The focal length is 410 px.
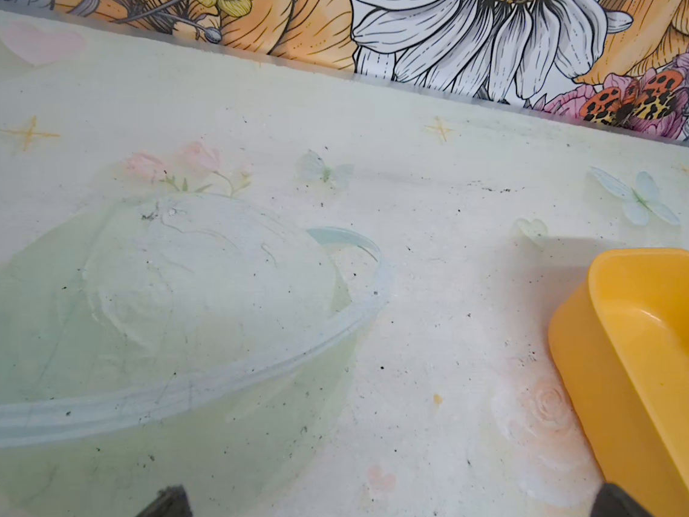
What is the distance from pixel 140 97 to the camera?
1.113 ft

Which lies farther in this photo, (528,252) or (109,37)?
(109,37)

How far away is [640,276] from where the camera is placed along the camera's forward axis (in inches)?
11.79

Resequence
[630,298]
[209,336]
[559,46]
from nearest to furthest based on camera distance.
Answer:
[209,336] < [630,298] < [559,46]

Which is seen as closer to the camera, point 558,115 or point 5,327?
point 5,327

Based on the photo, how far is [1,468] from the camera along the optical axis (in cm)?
19.1

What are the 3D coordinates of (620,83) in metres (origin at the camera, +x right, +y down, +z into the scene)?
(0.361, -0.214, 0.501)

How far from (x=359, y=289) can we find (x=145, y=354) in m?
0.130

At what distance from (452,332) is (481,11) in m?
0.329

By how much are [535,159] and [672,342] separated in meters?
0.216

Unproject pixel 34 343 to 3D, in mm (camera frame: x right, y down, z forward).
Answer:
(-152, 41, 223)

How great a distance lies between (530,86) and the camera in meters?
0.495

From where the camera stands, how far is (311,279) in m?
0.279

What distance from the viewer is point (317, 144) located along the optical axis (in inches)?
14.07

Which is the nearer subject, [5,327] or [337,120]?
[5,327]

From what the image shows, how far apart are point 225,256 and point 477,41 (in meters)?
0.357

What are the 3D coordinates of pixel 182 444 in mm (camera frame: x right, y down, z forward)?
(-78, 86, 208)

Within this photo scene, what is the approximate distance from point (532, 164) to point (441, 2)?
178mm

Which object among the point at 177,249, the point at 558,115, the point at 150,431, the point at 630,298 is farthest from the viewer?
the point at 558,115

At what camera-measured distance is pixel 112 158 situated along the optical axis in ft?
0.984

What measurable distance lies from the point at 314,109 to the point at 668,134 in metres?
0.568

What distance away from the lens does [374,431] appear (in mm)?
230

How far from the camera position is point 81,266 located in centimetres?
25.1
